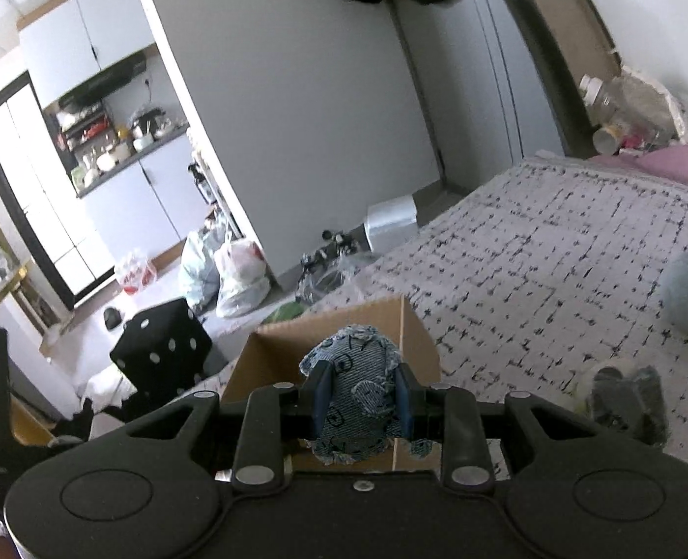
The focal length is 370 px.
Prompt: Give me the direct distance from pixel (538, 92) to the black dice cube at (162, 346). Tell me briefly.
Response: I get 150.6 cm.

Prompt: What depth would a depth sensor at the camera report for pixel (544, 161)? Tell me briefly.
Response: I'd estimate 57.3 cm.

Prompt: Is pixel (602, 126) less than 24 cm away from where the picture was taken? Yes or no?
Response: No.

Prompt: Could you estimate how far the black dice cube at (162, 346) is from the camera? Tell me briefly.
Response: About 107.7 cm from the camera.

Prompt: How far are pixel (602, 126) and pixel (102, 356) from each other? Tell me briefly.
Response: That's roughly 227.8 cm.

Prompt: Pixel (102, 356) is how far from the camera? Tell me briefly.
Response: I'd estimate 165.6 cm.

